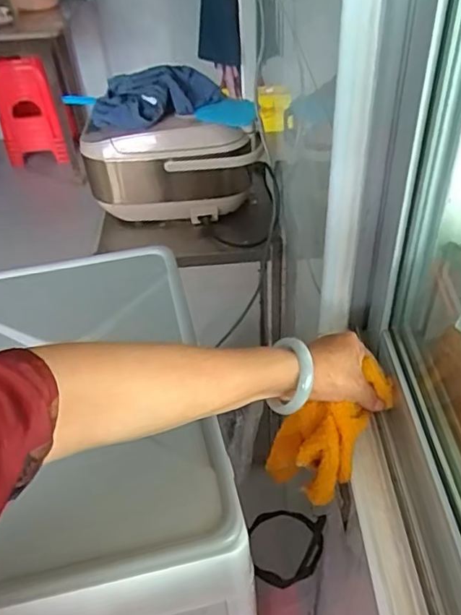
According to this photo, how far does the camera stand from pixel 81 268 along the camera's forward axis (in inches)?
30.60

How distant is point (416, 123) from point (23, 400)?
1.182 ft

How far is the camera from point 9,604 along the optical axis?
1.386ft

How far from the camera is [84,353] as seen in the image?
387mm

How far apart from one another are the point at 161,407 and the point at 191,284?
0.766m

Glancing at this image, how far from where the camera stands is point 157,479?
1.659 feet

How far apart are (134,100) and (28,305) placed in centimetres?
54.9

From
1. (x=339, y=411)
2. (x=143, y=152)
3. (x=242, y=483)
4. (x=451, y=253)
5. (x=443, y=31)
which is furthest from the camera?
(x=143, y=152)

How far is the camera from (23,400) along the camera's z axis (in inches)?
12.76

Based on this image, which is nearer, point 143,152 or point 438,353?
point 438,353

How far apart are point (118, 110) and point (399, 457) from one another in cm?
91.4

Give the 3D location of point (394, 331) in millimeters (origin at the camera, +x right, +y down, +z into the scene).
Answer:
(174, 26, 576)

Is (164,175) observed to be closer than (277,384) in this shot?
No

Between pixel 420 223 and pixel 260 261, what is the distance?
655 mm

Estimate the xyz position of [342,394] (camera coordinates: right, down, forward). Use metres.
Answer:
(0.104, 0.081, 0.501)

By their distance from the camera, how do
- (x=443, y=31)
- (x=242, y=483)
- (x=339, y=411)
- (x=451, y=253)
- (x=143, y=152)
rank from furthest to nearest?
(x=143, y=152)
(x=242, y=483)
(x=451, y=253)
(x=339, y=411)
(x=443, y=31)

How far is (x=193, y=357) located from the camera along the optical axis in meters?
0.427

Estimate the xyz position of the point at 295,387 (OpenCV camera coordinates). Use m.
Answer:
(0.060, 0.074, 0.495)

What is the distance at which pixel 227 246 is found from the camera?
3.812ft

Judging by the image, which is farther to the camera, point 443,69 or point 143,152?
point 143,152

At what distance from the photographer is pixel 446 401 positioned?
522mm

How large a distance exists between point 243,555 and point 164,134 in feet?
2.878

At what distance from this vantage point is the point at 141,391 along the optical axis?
0.398 meters
